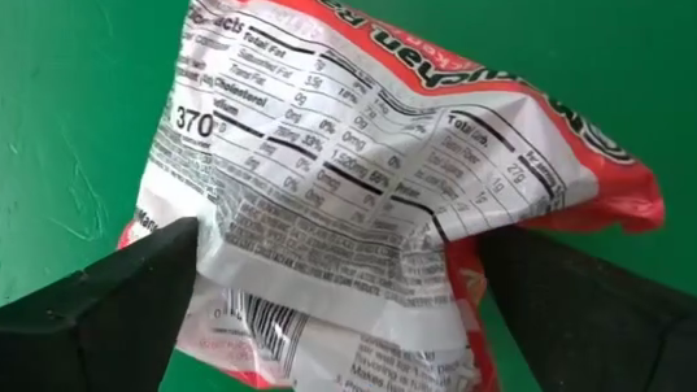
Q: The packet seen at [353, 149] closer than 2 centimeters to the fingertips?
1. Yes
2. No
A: 2. No
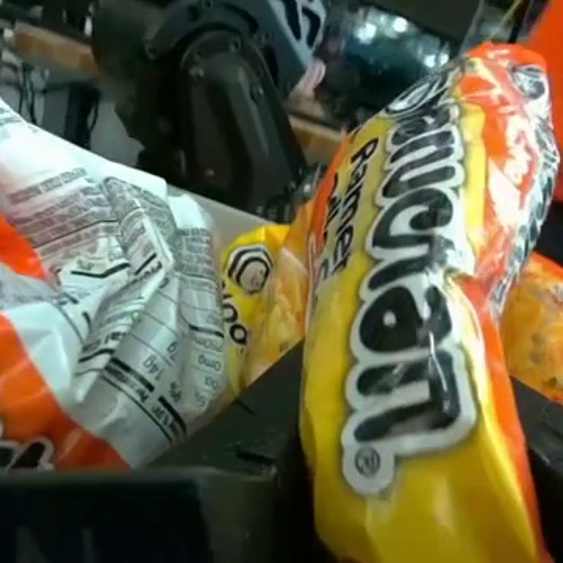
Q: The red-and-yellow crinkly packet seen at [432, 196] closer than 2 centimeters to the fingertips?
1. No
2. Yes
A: 1. No
